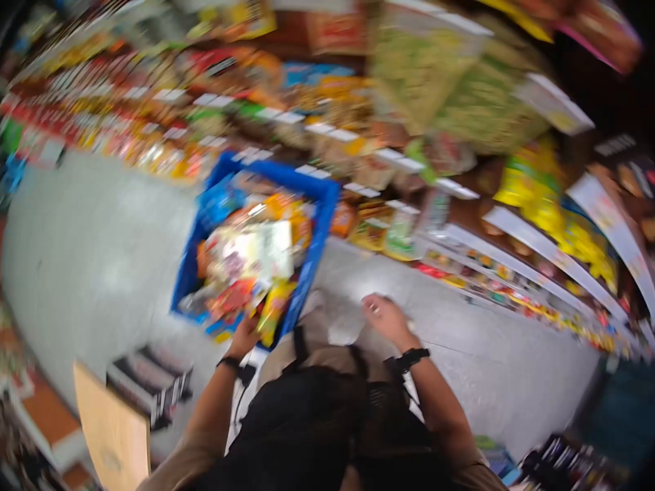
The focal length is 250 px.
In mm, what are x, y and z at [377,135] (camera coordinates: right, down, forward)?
(138, -300, 632)

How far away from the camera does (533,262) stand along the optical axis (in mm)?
520

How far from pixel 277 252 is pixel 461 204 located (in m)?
0.547

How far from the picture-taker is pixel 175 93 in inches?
15.70

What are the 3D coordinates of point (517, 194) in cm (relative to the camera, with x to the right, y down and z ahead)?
(31.2, -8.5, 32.0)

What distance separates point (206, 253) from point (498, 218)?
0.845 m

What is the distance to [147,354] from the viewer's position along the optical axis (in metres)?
1.359

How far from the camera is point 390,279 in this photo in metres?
1.521

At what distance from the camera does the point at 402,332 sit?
0.551 m

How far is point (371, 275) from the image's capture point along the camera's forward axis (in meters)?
1.583

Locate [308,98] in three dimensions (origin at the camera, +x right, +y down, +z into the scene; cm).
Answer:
(-4.9, -40.3, 60.6)

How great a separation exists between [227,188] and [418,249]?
0.770m

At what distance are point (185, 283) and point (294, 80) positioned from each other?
72.9cm

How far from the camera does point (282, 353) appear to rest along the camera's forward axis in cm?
56.9

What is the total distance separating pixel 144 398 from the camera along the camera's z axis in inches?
36.69

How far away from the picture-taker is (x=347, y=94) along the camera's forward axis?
0.532m

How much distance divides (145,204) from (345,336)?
5.495 ft
